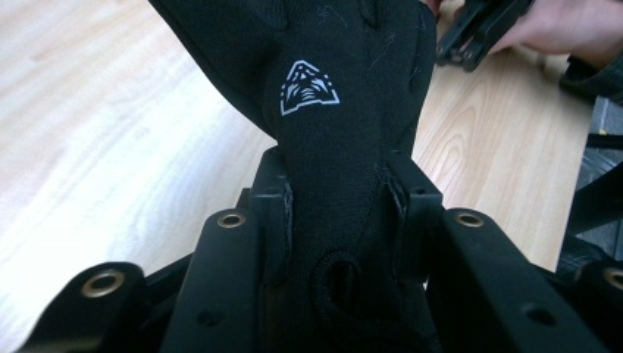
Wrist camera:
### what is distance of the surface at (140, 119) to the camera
~22.8 centimetres

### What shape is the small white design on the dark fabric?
Roughly triangular

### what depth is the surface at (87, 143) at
~21.5 centimetres

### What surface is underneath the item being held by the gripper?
A light wooden tabletop

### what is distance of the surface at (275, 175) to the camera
~9.1 centimetres

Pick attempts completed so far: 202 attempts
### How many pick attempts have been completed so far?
202 attempts have been completed so far.

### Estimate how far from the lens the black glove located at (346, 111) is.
~9.3 centimetres

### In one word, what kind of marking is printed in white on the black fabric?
Logo

